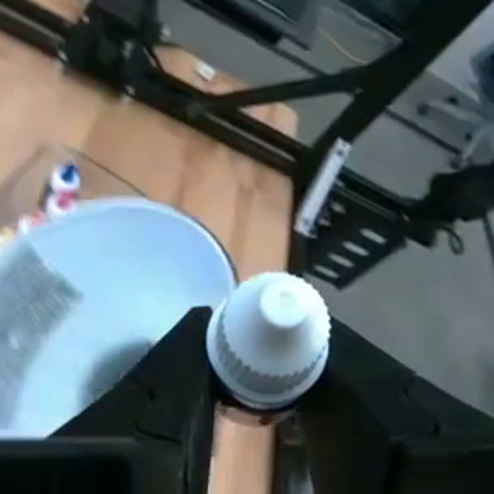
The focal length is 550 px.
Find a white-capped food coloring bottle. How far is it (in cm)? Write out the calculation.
Pixel: (271, 340)
Edge pixels: (225, 386), (317, 294)
Span in the image = sqrt((317 - 225)**2 + (386 - 294)**2) = 130 px
Physical span ~ 2.0 cm
Distance from the camera = focal length * physical span / span in the image = 550 * 2.0 / 130 = 8.5 cm
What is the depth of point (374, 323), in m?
2.032
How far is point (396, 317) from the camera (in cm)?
211.5
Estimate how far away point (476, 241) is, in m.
2.690
